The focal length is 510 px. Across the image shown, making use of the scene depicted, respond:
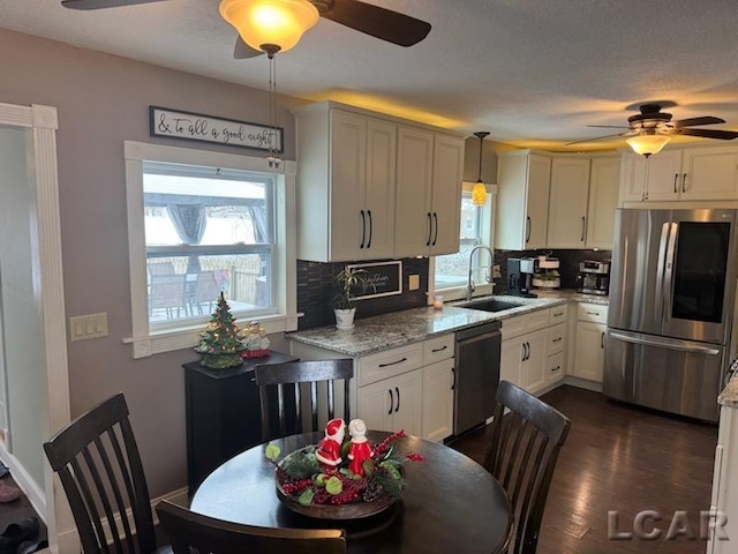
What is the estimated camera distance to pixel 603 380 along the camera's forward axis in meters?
4.62

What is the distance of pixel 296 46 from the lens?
2.27m

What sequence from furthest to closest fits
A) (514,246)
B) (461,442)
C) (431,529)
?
(514,246)
(461,442)
(431,529)

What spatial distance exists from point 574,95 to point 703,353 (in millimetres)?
2385

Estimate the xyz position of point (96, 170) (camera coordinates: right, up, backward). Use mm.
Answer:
(-1274, 498, -2398)

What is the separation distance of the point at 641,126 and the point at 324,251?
2.19m

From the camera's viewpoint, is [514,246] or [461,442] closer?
[461,442]

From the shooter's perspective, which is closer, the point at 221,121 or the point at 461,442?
the point at 221,121

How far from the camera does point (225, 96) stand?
284 cm

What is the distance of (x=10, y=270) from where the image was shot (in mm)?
2762

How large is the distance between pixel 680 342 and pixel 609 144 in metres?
1.96

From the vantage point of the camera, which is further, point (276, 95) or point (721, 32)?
point (276, 95)

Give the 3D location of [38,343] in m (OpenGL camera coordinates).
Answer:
(-1.57, -0.31, -2.44)

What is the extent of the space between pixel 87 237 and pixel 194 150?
704 mm

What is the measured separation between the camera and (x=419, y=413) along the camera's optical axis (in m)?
3.32

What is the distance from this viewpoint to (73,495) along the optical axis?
1.44 m

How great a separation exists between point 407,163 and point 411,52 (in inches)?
49.0

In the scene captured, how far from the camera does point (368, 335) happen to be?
3256 millimetres

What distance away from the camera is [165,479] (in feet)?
9.06

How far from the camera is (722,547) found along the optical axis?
6.62 feet

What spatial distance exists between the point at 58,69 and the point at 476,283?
12.5 feet

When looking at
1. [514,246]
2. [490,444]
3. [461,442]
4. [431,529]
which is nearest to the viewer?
[431,529]

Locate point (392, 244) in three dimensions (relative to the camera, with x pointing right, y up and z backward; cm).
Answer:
(16, 23, -352)
